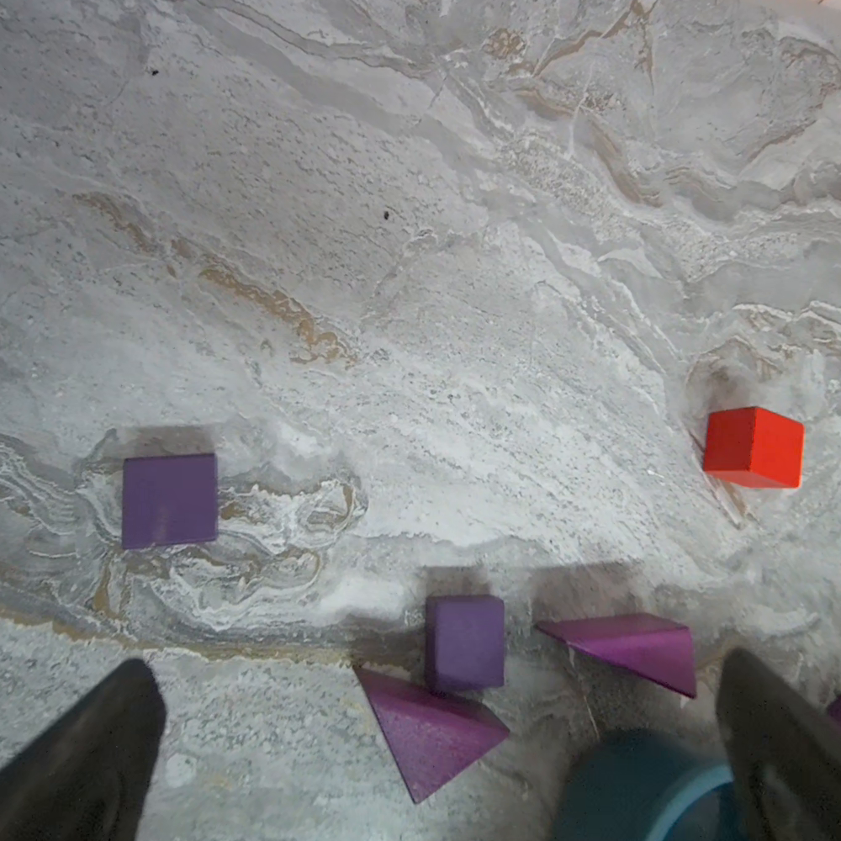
how far to the purple cube at x=465, y=643 from the fingertips
(Unit: centimeters) Return JSON.

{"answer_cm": 13.4}

